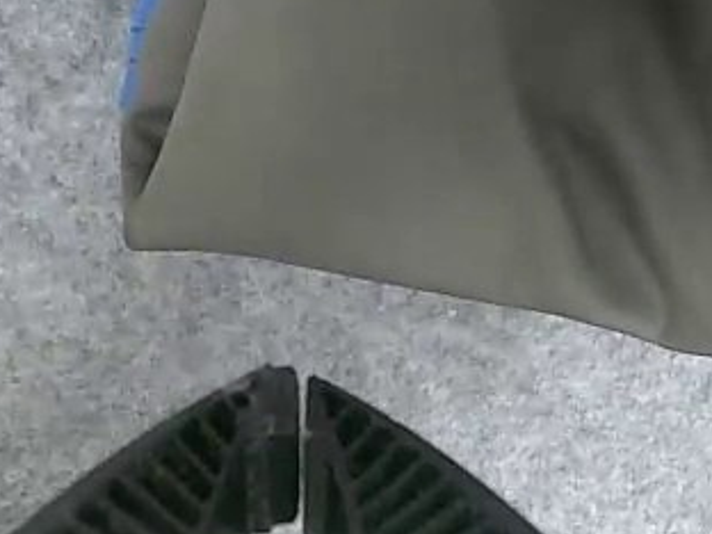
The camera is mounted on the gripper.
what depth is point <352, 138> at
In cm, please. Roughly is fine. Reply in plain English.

Point <352, 138> has a depth from the camera of 18 centimetres.

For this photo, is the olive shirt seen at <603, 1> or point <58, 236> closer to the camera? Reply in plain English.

Looking at the olive shirt seen at <603, 1> and point <58, 236>, the camera sits closer to the olive shirt seen at <603, 1>.

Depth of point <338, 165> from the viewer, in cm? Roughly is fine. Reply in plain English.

Point <338, 165> has a depth from the camera of 18 centimetres.

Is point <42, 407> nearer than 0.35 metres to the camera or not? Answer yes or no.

yes

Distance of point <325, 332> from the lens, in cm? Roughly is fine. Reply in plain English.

In this image, the depth of point <325, 332> is roughly 25 centimetres.

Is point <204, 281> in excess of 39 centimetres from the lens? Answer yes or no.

no

